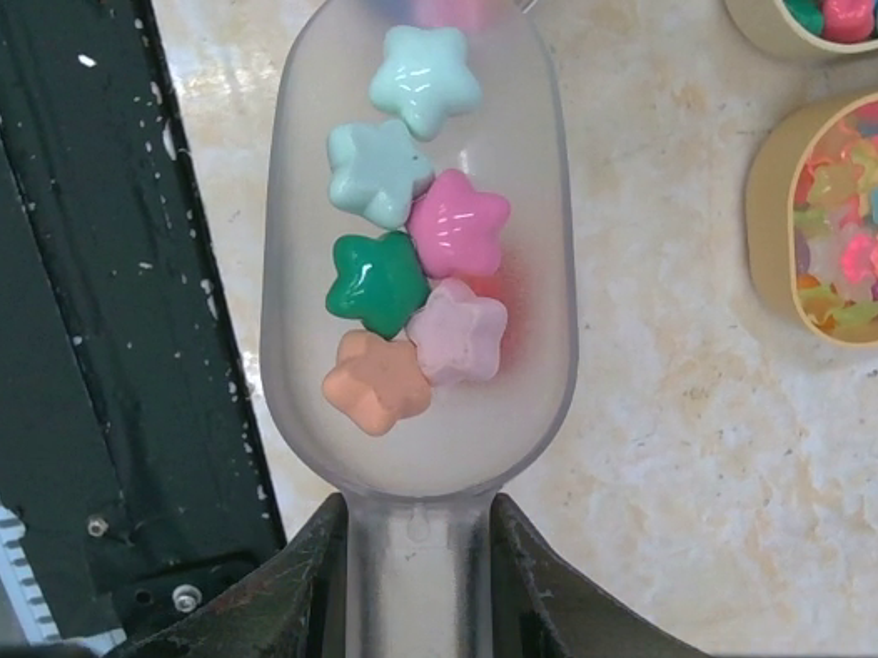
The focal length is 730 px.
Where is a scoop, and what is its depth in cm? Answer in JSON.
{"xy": [421, 476], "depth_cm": 12.3}
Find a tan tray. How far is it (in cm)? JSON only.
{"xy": [790, 142], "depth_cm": 28.7}
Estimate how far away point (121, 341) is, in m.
0.308
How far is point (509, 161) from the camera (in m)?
0.122
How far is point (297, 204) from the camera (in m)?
0.123
